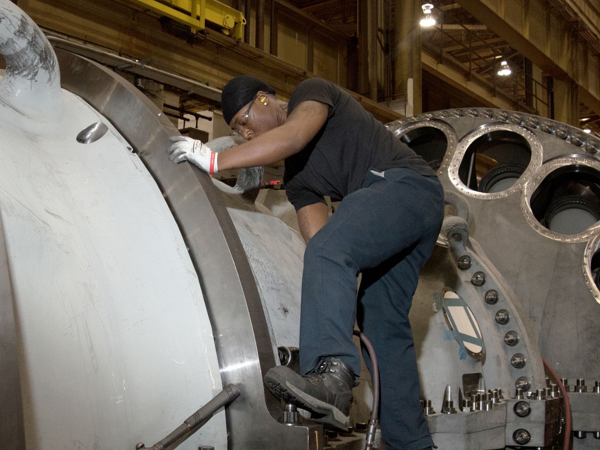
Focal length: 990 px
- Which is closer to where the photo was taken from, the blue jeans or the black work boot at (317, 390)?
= black work boot
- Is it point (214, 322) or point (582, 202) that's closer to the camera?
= point (214, 322)
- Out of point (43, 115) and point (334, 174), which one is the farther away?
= point (334, 174)
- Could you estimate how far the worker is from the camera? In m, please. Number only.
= 3.39
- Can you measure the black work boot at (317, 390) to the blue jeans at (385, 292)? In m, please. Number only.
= 0.89
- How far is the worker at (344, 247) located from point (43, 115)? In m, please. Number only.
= 1.11
